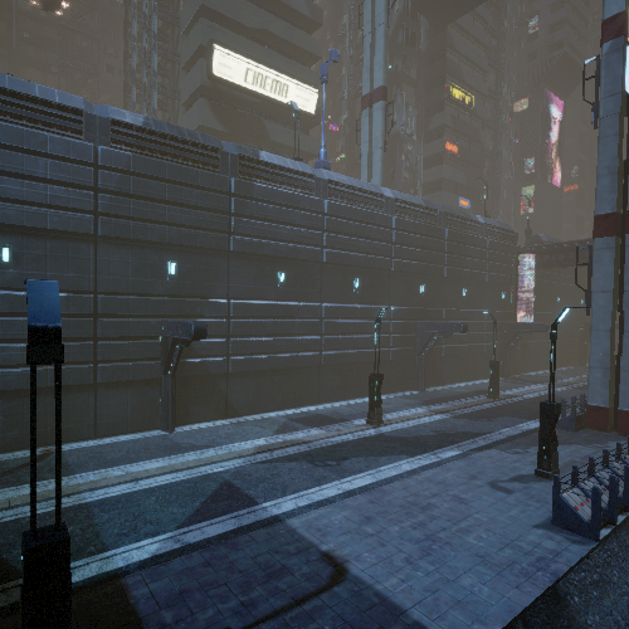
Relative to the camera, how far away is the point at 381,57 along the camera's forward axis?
3060 centimetres

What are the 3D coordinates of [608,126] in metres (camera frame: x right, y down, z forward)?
(13.55, -8.69, 19.86)

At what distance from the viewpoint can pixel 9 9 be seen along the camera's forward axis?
151 feet

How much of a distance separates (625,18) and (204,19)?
87.8 ft

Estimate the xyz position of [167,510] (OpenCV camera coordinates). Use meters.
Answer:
(-3.92, 5.22, 10.34)

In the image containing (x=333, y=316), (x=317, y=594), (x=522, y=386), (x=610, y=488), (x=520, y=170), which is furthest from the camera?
(x=520, y=170)

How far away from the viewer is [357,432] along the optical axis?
18.3 metres

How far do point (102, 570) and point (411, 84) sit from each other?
51.1 meters

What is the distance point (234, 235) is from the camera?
1983 cm

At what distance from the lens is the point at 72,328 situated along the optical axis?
15.2m

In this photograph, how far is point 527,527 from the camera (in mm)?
10313

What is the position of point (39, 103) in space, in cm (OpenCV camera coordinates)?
(-1051, -802, 1500)

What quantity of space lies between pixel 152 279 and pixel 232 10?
27098 mm

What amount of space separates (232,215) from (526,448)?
54.6 feet

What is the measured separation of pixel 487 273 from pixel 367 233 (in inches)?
575

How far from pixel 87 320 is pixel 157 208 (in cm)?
564

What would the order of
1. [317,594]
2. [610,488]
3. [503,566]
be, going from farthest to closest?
[610,488] > [503,566] > [317,594]

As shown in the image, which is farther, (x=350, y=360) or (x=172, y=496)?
(x=350, y=360)

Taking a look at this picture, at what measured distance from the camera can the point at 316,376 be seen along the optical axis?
23457 mm

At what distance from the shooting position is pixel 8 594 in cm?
694

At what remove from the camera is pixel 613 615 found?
845 cm

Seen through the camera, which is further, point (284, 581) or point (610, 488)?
point (610, 488)

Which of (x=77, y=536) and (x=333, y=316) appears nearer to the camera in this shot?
(x=77, y=536)
